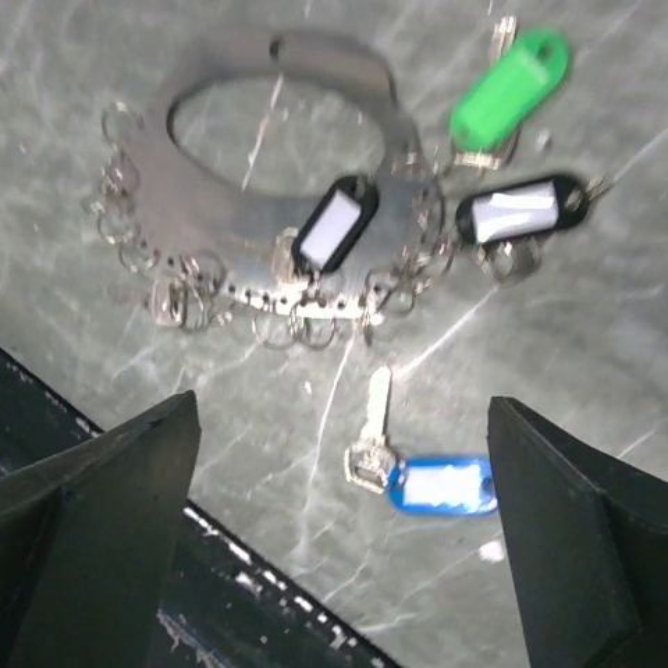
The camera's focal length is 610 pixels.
Which side edge of the image does the green tag located at (526, 75) manage to be nearer to than the key located at (370, 458), right or left? Answer: right
If you number the objects in this photo along a horizontal line so that the key located at (370, 458) gets a larger number than the green tag located at (526, 75), do you start counting from the left or right? Answer: right
Scanning this photo from bottom to top, which of the key located at (370, 458) or the green tag located at (526, 75) do you reach last? Answer: the green tag
